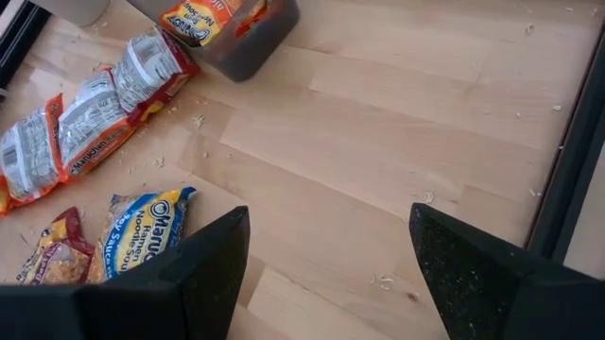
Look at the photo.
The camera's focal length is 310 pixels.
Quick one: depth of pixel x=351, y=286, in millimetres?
268 mm
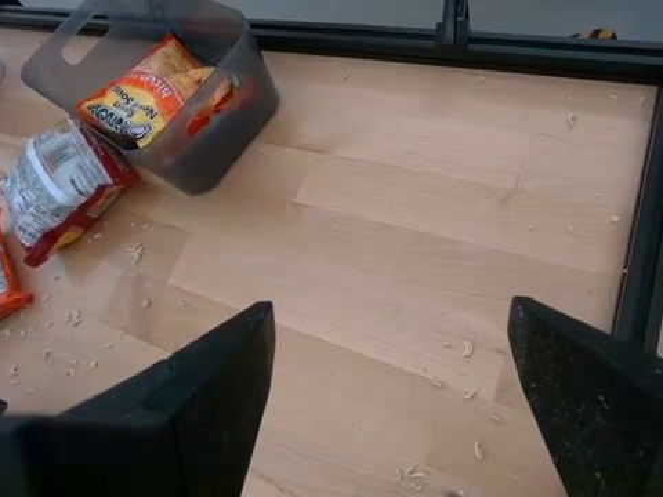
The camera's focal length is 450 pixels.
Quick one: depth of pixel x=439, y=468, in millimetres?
257 mm
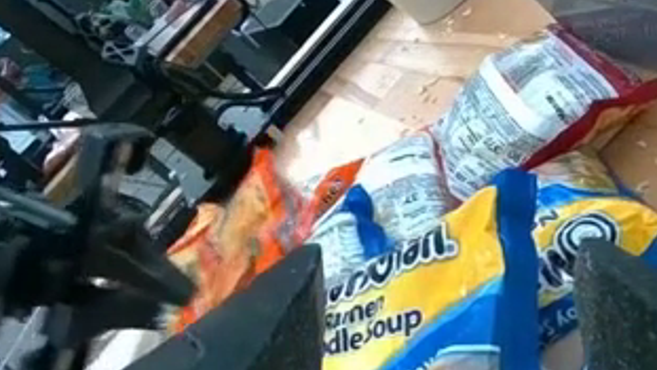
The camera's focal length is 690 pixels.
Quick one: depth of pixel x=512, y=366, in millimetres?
200 mm
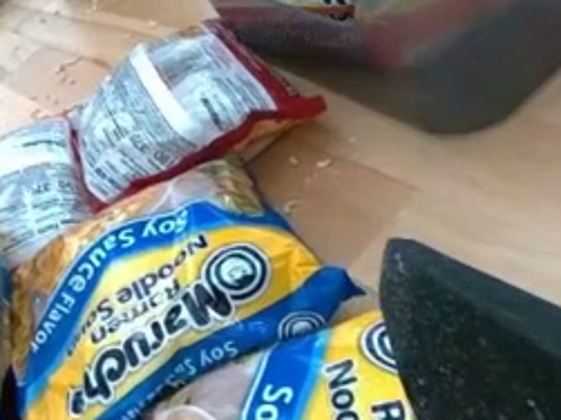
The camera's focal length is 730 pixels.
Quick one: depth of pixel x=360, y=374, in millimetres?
213 mm
